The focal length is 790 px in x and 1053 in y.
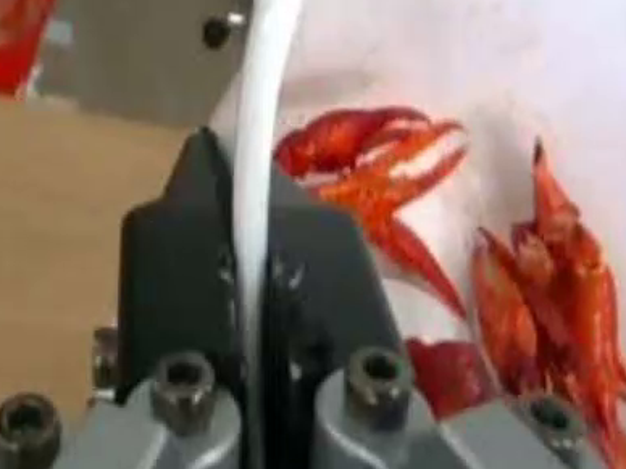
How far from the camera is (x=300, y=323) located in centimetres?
10.7

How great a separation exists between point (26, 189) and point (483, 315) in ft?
1.543

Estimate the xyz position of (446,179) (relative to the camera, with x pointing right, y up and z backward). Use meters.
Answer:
(0.036, 0.012, -0.233)

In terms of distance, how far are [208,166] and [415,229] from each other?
105 millimetres

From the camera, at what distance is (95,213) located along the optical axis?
2.093ft

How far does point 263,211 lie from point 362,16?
0.095 metres

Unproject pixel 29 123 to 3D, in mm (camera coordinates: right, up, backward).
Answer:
(-244, 72, -647)

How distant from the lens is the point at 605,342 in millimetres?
234

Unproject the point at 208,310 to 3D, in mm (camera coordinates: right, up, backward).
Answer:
(-14, -8, -106)

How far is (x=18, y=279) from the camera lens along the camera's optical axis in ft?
1.851

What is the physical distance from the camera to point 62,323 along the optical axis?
56.9 cm

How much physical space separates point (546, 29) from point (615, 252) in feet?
0.183

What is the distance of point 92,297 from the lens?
0.596 metres

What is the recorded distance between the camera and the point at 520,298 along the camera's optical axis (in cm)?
23.2

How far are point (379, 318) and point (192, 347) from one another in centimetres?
2.6

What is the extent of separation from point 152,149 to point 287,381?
633 millimetres

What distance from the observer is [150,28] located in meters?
2.209

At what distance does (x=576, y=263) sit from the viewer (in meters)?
0.233
